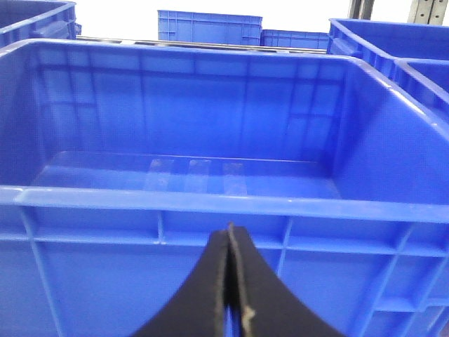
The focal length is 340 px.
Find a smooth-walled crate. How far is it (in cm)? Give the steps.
Location: (178, 26)
Edges: (158, 24), (261, 31)
Apparent size = sqrt((261 - 158)^2 + (31 - 24)^2) = 103 px
Real size ≈ 34.7 cm
Depth = focal length * real size / apparent size = 340 * 34.7 / 103 = 114.5 cm
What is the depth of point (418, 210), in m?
0.169
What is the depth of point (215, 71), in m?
0.435
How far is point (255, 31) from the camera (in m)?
1.161
